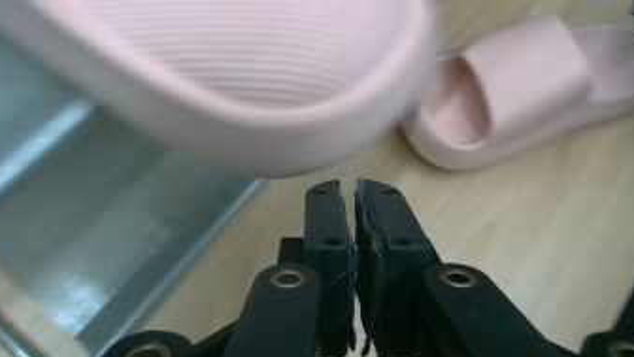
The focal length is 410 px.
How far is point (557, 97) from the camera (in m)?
0.30
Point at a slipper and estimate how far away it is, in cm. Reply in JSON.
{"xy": [548, 78], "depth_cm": 30.0}
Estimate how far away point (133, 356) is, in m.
0.06
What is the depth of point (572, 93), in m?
0.30
